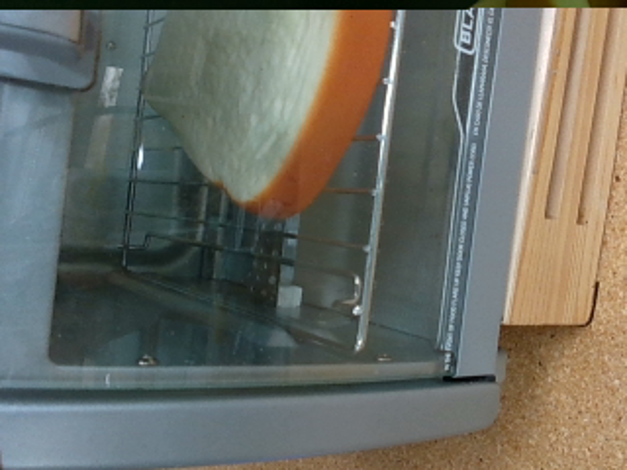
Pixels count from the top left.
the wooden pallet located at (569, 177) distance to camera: 24.7 cm
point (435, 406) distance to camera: 20.7 cm
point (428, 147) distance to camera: 22.6 cm
